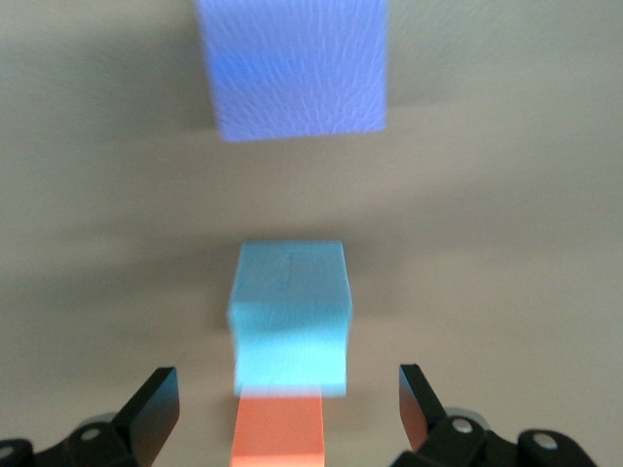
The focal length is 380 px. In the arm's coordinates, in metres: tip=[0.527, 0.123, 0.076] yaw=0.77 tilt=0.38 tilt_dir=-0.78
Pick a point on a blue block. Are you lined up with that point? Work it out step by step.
Blue block: at (290, 322)
Where the gripper would land: (290, 337)
Offset right in the picture ≈ 0.001 m
Offset up in the picture ≈ 0.009 m
Picture right, in the arm's axes = (cos(yaw), sin(yaw)) = (cos(0.77), sin(0.77)) = (0.718, 0.696)
Picture up, in the arm's axes = (-sin(yaw), cos(yaw)) = (-0.696, 0.718)
Move = offset right × picture right + offset up × picture up = 0.001 × (0.718, 0.696) + 0.009 × (-0.696, 0.718) = (-0.006, 0.007) m
Goal = tip + move = (0.527, 0.123) + (-0.006, 0.007) = (0.521, 0.130) m
Length of the move = √((-0.006)² + 0.007²) = 0.009 m
Lined up (within 0.02 m)? 0.009 < 0.02, so yes
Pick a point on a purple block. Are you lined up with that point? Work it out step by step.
Purple block: at (293, 68)
Where the gripper would land: (290, 337)
Offset right in the picture ≈ 0.007 m
Offset up in the picture ≈ 0.120 m
Picture right, in the arm's axes = (cos(yaw), sin(yaw)) = (cos(0.77), sin(0.77)) = (0.718, 0.696)
Picture up, in the arm's axes = (-sin(yaw), cos(yaw)) = (-0.696, 0.718)
Move = offset right × picture right + offset up × picture up = 0.007 × (0.718, 0.696) + 0.120 × (-0.696, 0.718) = (-0.078, 0.091) m
Goal = tip + move = (0.527, 0.123) + (-0.078, 0.091) = (0.449, 0.214) m
Length of the move = √((-0.078)² + 0.091²) = 0.120 m
Lined up (within 0.02 m)? 0.120 ≥ 0.02, so no
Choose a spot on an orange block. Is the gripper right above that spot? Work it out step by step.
Orange block: at (280, 432)
Where the gripper would land: (290, 337)
Offset right in the picture ≈ -0.012 m
Offset up in the picture ≈ -0.116 m
Picture right, in the arm's axes = (cos(yaw), sin(yaw)) = (cos(0.77), sin(0.77)) = (0.718, 0.696)
Picture up, in the arm's axes = (-sin(yaw), cos(yaw)) = (-0.696, 0.718)
Move = offset right × picture right + offset up × picture up = -0.012 × (0.718, 0.696) + (-0.116) × (-0.696, 0.718) = (0.072, -0.092) m
Goal = tip + move = (0.527, 0.123) + (0.072, -0.092) = (0.599, 0.031) m
Length of the move = √(0.072² + (-0.092)²) = 0.117 m
Lined up (within 0.02 m)? 0.117 ≥ 0.02, so no
